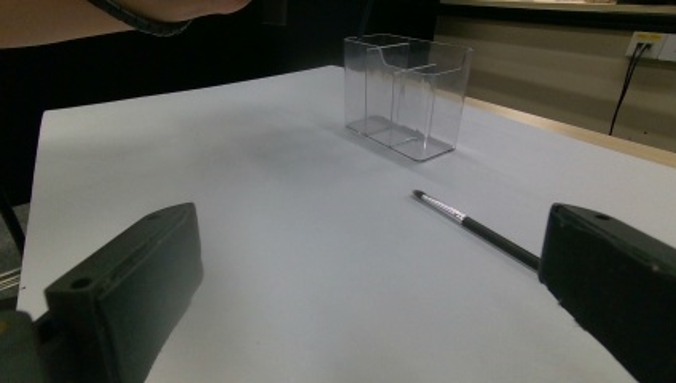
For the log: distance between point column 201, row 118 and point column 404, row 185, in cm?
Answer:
30.0
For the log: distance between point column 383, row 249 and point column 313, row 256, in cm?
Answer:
4.8
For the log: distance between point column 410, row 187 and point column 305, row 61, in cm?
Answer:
86.0
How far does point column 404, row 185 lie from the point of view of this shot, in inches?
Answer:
12.0
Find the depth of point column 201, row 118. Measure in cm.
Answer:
46.0
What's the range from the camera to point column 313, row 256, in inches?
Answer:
9.1
